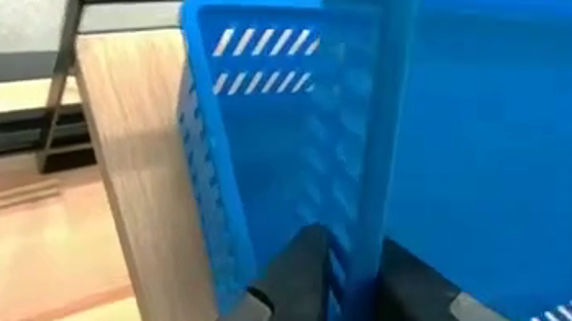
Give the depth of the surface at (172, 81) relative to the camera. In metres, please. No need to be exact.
Around 0.20 m.
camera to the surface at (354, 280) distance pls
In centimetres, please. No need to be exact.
8 cm or so.
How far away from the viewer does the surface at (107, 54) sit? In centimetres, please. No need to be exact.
I'd say 19 cm.
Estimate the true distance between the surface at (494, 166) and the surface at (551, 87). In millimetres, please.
32 mm
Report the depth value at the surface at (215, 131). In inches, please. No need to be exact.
6 in from the camera.
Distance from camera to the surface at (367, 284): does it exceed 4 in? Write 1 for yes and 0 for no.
0
